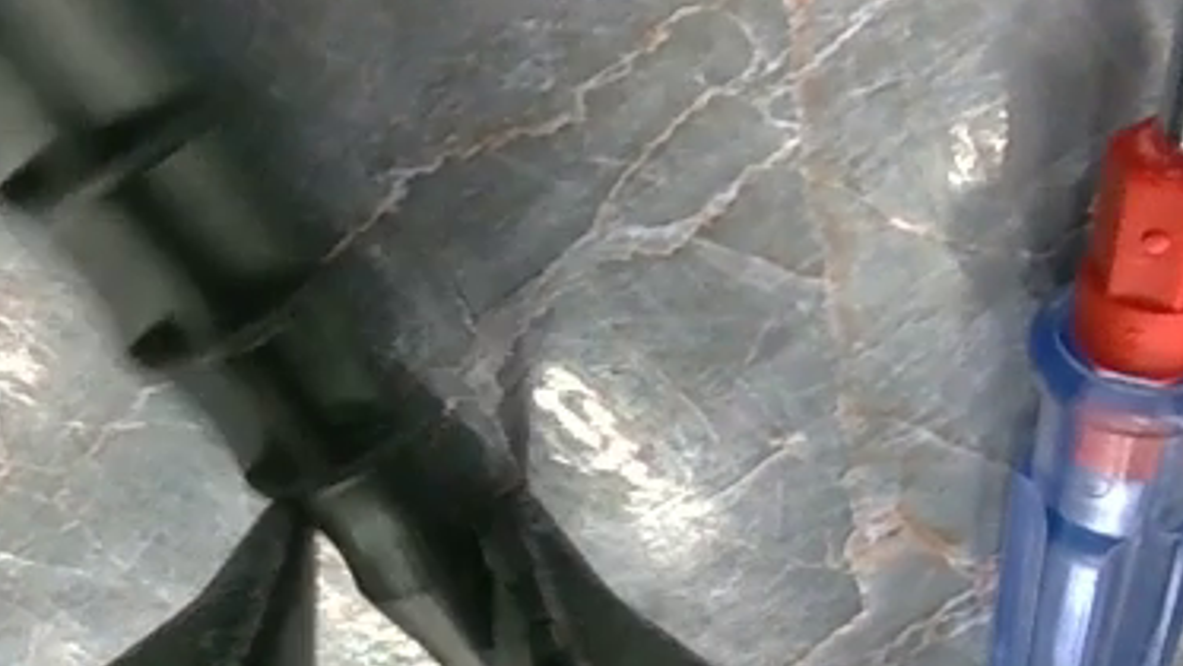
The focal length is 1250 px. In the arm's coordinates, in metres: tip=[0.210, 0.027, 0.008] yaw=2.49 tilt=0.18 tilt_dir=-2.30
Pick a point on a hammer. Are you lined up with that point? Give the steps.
Hammer: at (96, 147)
Spot straight below the gripper: (405, 522)
Offset right in the picture ~ -0.027 m
Offset up in the picture ~ 0.055 m
Picture right, in the arm's axes = (cos(yaw), sin(yaw)) = (cos(2.49), sin(2.49)) = (-0.795, 0.606)
Picture up, in the arm's axes = (-sin(yaw), cos(yaw)) = (-0.606, -0.795)
Move = offset right * picture right + offset up * picture up = -0.027 * (-0.795, 0.606) + 0.055 * (-0.606, -0.795) = (-0.012, -0.060) m
Target = tip + move = (0.210, 0.027) + (-0.012, -0.060) = (0.198, -0.033) m
Distance to move = sqrt((-0.012)**2 + (-0.060)**2) = 0.061 m
Lined up (within 0.02 m)? 0.061 >= 0.02, so no
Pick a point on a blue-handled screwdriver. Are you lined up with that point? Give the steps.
Blue-handled screwdriver: at (1121, 483)
Spot straight below the gripper: (405, 522)
Offset right in the picture ~ 0.073 m
Offset up in the picture ~ 0.019 m
Picture right, in the arm's axes = (cos(yaw), sin(yaw)) = (cos(2.49), sin(2.49)) = (-0.795, 0.606)
Picture up, in the arm's axes = (-sin(yaw), cos(yaw)) = (-0.606, -0.795)
Move = offset right * picture right + offset up * picture up = 0.073 * (-0.795, 0.606) + 0.019 * (-0.606, -0.795) = (-0.070, 0.029) m
Target = tip + move = (0.210, 0.027) + (-0.070, 0.029) = (0.140, 0.056) m
Distance to move = sqrt((-0.070)**2 + 0.029**2) = 0.076 m
Lined up (within 0.02 m)? 0.076 >= 0.02, so no
